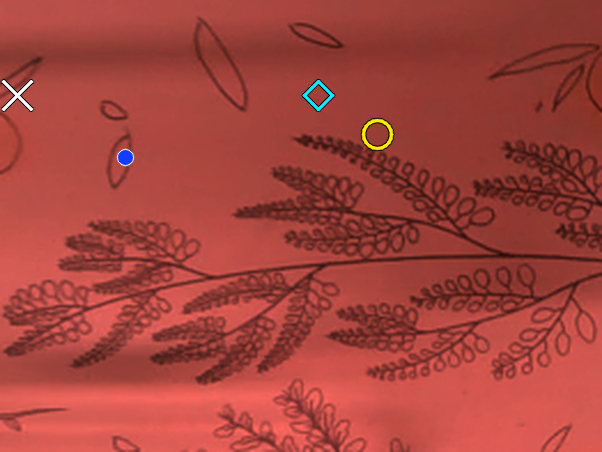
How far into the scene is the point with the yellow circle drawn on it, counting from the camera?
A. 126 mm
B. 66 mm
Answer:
A
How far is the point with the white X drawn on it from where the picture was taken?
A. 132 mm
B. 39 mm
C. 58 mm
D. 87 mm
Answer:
A
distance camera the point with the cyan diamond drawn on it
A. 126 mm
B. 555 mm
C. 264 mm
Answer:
A
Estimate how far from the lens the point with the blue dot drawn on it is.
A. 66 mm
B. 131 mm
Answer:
B
